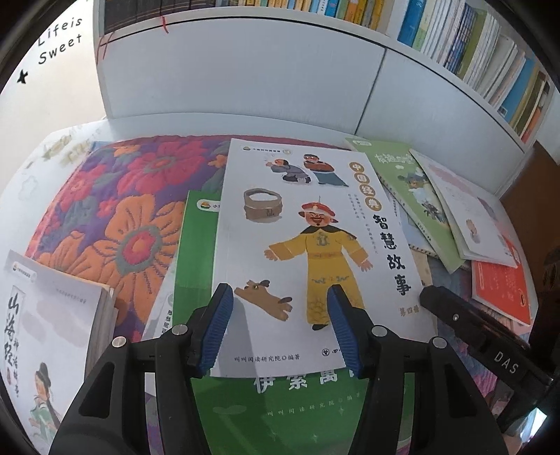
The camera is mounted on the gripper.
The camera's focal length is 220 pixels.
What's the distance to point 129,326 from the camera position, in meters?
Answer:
~0.111 m.
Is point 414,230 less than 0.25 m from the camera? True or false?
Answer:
True.
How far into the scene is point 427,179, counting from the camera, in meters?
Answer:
~0.251 m.
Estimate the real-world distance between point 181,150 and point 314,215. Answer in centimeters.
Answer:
~17.5 cm.
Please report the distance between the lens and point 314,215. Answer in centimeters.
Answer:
~17.4 cm.
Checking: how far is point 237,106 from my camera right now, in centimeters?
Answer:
~30.4 cm.
